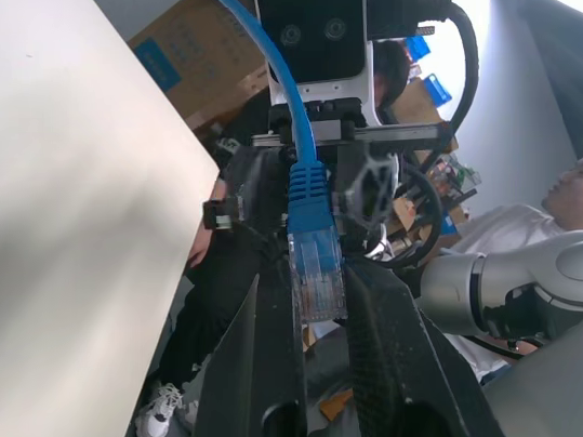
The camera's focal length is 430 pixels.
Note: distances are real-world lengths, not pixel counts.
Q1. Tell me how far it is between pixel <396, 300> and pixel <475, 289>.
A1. 25.0 centimetres

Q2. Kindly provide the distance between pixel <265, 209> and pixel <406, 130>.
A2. 6.2 centimetres

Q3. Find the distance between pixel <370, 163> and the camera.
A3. 11.9 centimetres

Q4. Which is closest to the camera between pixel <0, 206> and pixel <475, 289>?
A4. Pixel <0, 206>

